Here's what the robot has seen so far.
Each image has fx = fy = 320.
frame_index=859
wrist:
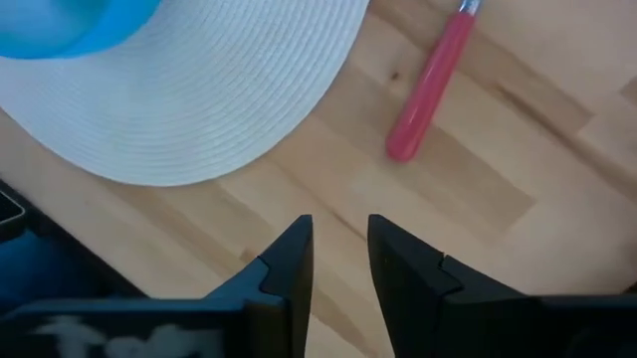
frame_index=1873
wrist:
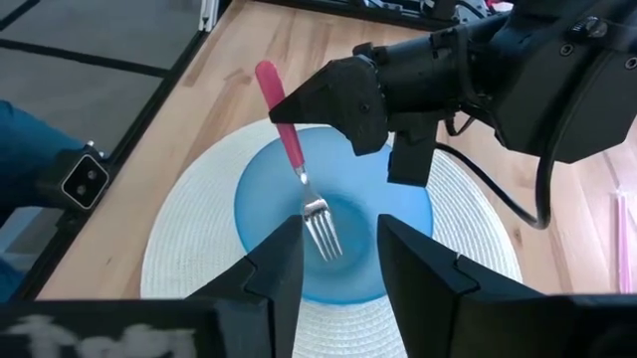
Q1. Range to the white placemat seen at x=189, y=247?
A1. 0.315 meters

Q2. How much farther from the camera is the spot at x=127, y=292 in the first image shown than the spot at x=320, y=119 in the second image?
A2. 0.112 meters

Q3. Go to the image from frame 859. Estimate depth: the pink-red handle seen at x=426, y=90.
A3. 0.201 meters

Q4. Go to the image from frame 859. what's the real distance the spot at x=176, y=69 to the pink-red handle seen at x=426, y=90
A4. 0.179 meters

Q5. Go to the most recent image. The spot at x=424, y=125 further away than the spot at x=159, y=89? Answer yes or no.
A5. No

